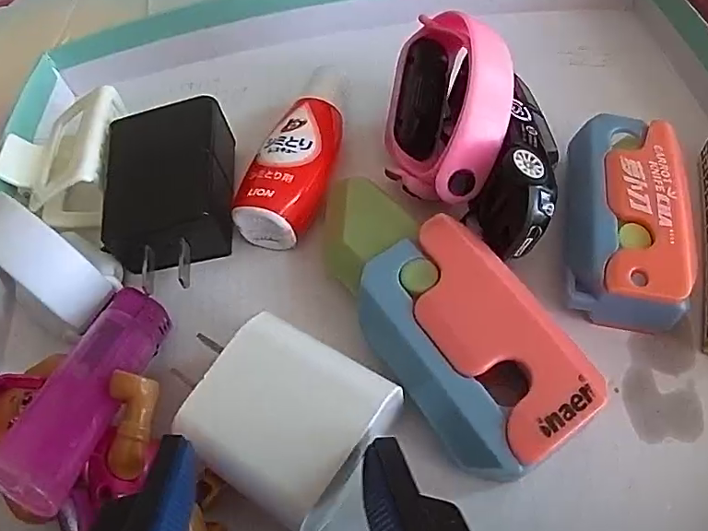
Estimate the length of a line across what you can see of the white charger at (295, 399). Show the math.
Physical size: about 4.0 cm
Edges: (238, 490), (329, 347)
Apparent size = sqrt((329 - 238)^2 + (490 - 347)^2) = 169 px
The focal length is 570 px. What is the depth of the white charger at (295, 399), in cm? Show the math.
Distance = focal length * physical size / apparent size = 570 * 4.0 / 169 = 13.5 cm
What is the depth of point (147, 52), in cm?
24.4
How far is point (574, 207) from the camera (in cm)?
15.0
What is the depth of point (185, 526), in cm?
10.5
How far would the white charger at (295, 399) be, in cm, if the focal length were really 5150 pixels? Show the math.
Distance = focal length * physical size / apparent size = 5150 * 4.0 / 169 = 121.9 cm
